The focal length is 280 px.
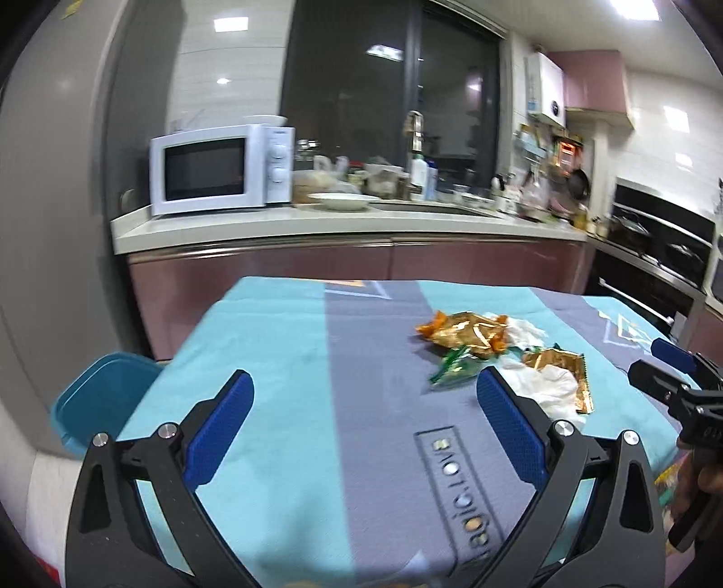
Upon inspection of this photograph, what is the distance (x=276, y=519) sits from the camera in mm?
142

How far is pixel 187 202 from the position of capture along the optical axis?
2.302 feet

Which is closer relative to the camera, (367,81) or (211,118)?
(211,118)

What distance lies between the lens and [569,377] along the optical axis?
0.238m

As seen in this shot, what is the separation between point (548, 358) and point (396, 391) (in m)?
0.202

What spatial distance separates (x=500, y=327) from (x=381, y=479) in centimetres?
25.5

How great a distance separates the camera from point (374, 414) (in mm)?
247

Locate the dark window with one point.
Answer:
[392, 90]

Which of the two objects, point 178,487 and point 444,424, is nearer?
point 178,487

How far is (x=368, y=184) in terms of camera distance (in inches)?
49.64

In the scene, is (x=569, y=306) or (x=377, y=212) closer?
(x=569, y=306)

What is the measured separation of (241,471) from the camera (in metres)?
0.174

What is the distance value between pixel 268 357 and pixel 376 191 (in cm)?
110.7

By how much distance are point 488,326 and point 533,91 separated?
2.096 m

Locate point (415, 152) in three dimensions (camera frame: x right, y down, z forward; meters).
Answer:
(0.214, -0.598, 1.059)

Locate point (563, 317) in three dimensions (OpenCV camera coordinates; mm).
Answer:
(386, 46, 441)

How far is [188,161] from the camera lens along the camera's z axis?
0.654m

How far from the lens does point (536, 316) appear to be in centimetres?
44.3
